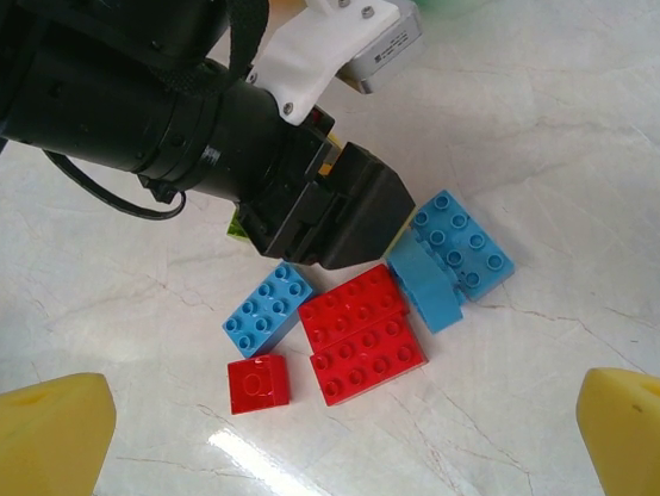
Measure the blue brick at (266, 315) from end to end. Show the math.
Real size: about 6.2 cm
Edge pixels: (237, 347), (303, 277)
Size in pixels = sqrt((303 - 237)^2 + (347 - 277)^2) = 96 px
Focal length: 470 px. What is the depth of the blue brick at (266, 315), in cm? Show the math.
Depth = focal length * real size / size in pixels = 470 * 6.2 / 96 = 30.4 cm
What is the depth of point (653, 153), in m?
0.274
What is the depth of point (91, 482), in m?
0.087
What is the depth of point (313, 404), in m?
0.298
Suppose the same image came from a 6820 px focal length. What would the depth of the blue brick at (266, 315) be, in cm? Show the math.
Depth = focal length * real size / size in pixels = 6820 * 6.2 / 96 = 440.5 cm
